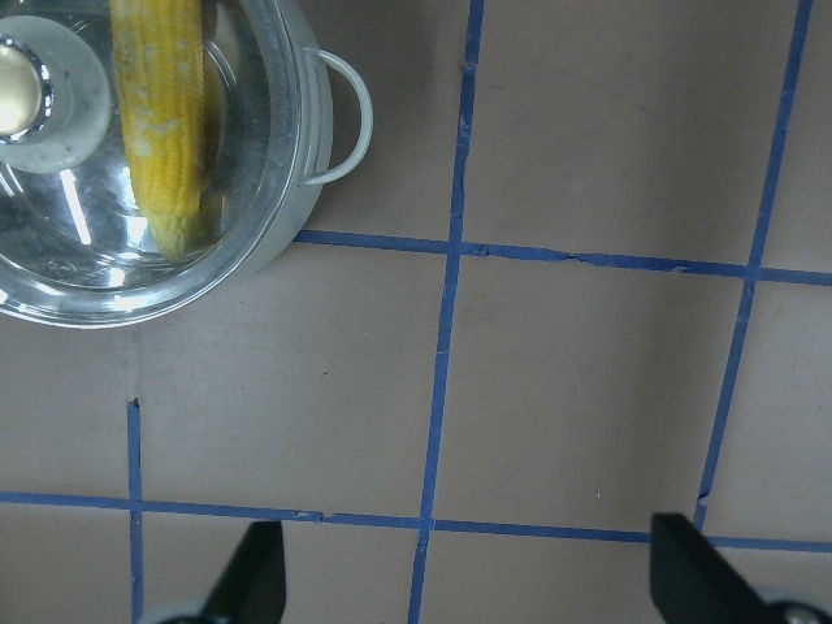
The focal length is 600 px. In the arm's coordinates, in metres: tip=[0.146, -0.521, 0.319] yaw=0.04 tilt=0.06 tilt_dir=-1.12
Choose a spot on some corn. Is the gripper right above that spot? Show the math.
Corn: at (157, 33)
Spot straight below the gripper: (425, 319)
Gap right in the image: about -0.149 m
Gap up in the image: about 0.187 m
Image right, in the arm's axes = (cos(yaw), sin(yaw)) = (cos(0.04), sin(0.04)) = (0.999, 0.040)
Image up, in the arm's axes = (-sin(yaw), cos(yaw)) = (-0.040, 0.999)
Move = gap right * image right + gap up * image up = -0.149 * (0.999, 0.040) + 0.187 * (-0.040, 0.999) = (-0.156, 0.181) m
New position = tip + move = (0.146, -0.521) + (-0.156, 0.181) = (-0.010, -0.340) m
Distance to move = sqrt((-0.156)^2 + 0.181^2) = 0.239 m
Lined up (within 0.02 m)? 0.239 >= 0.02, so no
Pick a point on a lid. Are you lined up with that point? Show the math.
Lid: at (148, 139)
Spot straight below the gripper: (425, 319)
Gap right in the image: about -0.161 m
Gap up in the image: about 0.130 m
Image right, in the arm's axes = (cos(yaw), sin(yaw)) = (cos(0.04), sin(0.04)) = (0.999, 0.040)
Image up, in the arm's axes = (-sin(yaw), cos(yaw)) = (-0.040, 0.999)
Move = gap right * image right + gap up * image up = -0.161 * (0.999, 0.040) + 0.130 * (-0.040, 0.999) = (-0.166, 0.123) m
New position = tip + move = (0.146, -0.521) + (-0.166, 0.123) = (-0.020, -0.398) m
Distance to move = sqrt((-0.166)^2 + 0.123^2) = 0.207 m
Lined up (within 0.02 m)? 0.207 >= 0.02, so no
